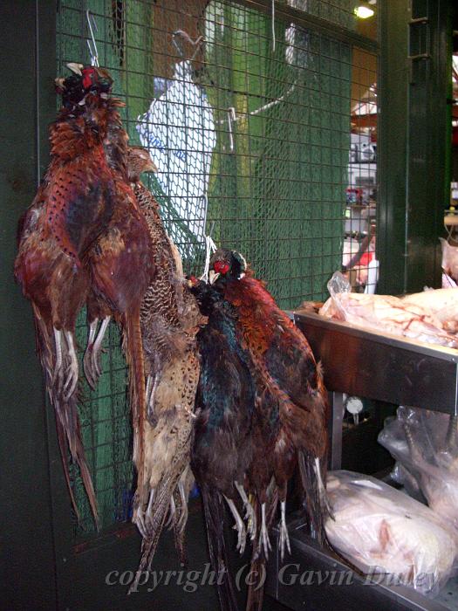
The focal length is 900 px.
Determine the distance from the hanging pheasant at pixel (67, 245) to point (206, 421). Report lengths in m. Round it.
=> 0.5 m
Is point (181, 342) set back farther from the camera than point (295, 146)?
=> No
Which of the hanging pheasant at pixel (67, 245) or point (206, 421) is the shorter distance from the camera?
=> The hanging pheasant at pixel (67, 245)
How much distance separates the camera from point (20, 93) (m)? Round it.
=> 1.8 m
